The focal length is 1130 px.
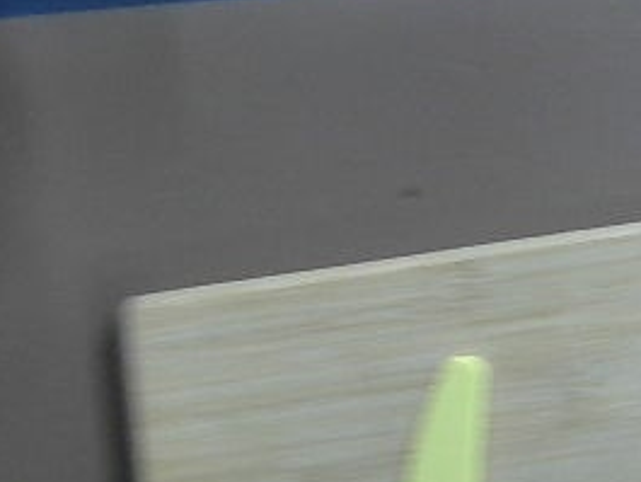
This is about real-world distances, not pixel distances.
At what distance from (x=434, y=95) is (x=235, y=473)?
0.397 feet

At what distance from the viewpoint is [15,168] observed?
321mm

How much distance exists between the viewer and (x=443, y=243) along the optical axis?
32.9 centimetres

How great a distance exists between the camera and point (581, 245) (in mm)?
319

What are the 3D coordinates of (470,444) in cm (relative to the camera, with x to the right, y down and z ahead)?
(4.2, 5.6, 31.7)

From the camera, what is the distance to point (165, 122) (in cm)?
32.3

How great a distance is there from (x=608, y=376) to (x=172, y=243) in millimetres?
129

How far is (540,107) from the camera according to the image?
329 mm

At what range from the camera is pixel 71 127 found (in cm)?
32.1

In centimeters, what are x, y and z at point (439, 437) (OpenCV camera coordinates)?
(3.3, 5.4, 31.6)

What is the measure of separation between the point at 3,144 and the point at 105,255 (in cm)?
4.3

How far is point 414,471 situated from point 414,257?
59 mm

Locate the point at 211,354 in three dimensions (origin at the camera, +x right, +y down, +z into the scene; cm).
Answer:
(-3.0, 3.1, 31.3)

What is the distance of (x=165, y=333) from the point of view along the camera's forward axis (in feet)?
1.025

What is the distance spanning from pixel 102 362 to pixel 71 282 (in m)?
0.025

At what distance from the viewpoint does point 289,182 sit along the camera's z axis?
326 mm

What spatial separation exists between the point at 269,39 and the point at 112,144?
0.178 ft

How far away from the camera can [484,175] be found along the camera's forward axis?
1.080ft
